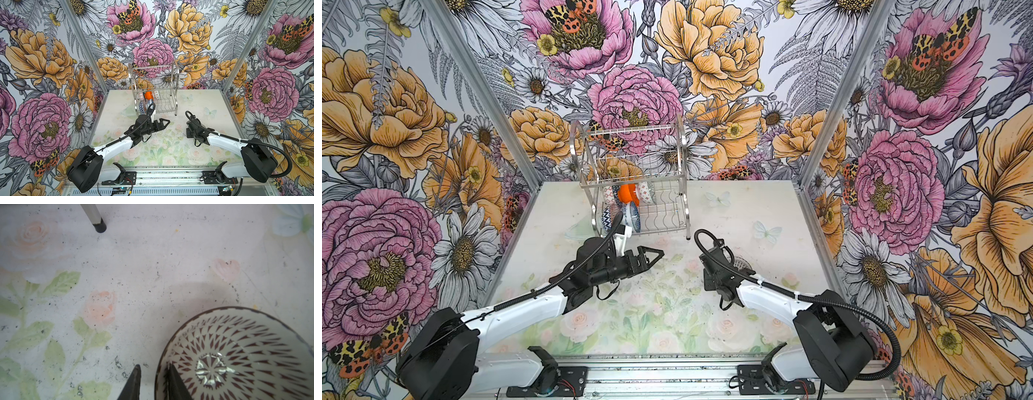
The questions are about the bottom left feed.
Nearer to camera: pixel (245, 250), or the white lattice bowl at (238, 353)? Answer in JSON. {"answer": "white lattice bowl at (238, 353)"}
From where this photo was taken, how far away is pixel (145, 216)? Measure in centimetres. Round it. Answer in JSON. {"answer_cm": 16}
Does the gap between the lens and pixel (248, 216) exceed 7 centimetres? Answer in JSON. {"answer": true}
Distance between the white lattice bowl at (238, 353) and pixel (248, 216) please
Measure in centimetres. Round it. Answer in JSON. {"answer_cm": 18}
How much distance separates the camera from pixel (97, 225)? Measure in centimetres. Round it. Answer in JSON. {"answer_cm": 15}
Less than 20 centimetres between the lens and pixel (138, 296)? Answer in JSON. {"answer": true}
